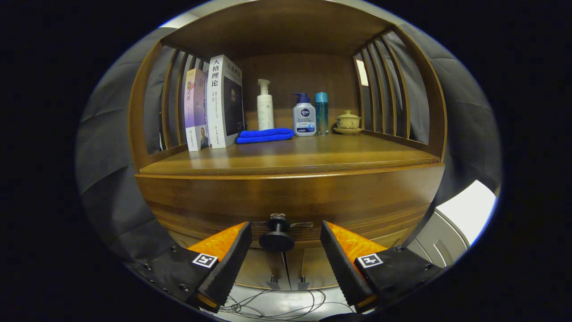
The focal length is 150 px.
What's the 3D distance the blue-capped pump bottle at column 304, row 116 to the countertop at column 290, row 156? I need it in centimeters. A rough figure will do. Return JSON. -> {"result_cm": 22}
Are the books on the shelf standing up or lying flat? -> The books are standing upright.
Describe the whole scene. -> A wooden cabinet with slatted sides has an open shelf holding books on the left, a blue cloth, several bottles and a small lidded pot on the right. Below the shelf is a wooden drawer front with a dark knob, and two gripper fingers with orange inner surfaces reach in from the bottom. Dark fabric hangs around the cabinet, and some cables lie on the floor below.
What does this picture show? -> A fisheye view shows a gripper in front of a wooden cabinet whose open shelf holds books, bottles, a blue cloth and a small lidded pot.
